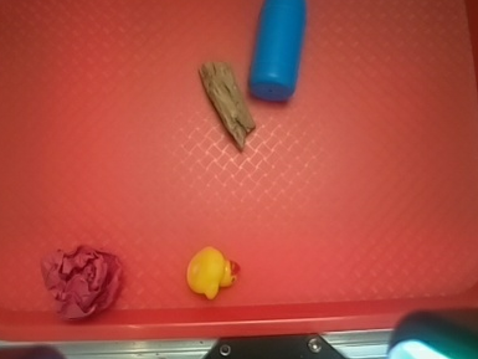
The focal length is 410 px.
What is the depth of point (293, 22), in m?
0.257
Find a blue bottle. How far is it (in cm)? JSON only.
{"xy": [281, 29], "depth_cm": 25.5}
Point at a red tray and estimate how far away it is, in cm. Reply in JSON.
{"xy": [385, 172], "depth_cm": 27.3}
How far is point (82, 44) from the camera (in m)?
0.277
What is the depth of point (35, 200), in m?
0.270
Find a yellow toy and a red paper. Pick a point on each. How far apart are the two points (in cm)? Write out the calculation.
Yellow toy: at (210, 272), depth ~ 25.1 cm
Red paper: at (82, 282), depth ~ 23.6 cm
Offset across the image ~ 7.4 cm
Depth offset = 25.1 - 23.6 = 1.5 cm
Straight-line distance = sqrt(offset across the image**2 + depth offset**2) = sqrt(7.4**2 + 1.5**2) = 7.6 cm
